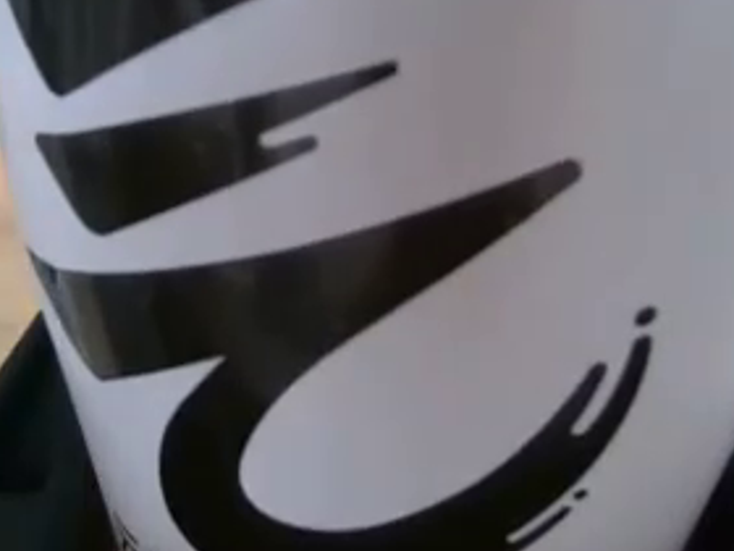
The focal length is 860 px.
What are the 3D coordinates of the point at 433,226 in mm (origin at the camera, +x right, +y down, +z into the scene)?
(4, -3, 56)

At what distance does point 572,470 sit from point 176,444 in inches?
1.23

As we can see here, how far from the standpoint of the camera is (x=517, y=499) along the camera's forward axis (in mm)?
68

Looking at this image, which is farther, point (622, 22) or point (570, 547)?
point (570, 547)

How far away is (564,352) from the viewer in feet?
0.204

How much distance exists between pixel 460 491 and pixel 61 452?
0.041 m

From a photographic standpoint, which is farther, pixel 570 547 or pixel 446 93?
pixel 570 547

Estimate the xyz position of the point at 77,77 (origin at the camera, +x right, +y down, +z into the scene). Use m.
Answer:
(-0.020, -0.013, 0.056)

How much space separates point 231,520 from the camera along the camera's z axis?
7.0 cm

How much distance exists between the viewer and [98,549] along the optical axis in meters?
0.084

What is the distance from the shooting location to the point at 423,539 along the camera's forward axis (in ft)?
0.227

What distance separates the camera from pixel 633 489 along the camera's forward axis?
7.2cm

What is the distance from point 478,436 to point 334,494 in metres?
0.012

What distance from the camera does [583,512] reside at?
0.071 meters

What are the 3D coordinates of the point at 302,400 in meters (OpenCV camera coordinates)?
(-0.005, 0.009, 0.063)

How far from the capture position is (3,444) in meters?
0.085

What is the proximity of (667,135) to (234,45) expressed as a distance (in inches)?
1.10

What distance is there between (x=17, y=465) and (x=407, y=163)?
0.055 metres

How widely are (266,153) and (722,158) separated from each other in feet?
0.098

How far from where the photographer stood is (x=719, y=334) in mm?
66
